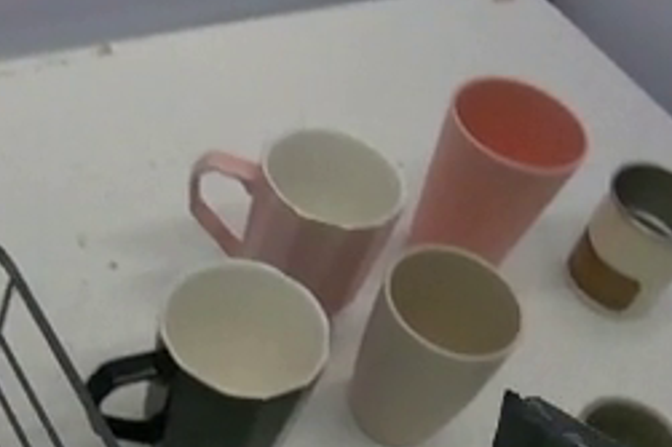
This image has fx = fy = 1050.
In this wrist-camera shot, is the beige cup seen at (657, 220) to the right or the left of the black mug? right
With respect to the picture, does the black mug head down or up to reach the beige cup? up
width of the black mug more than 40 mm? Yes
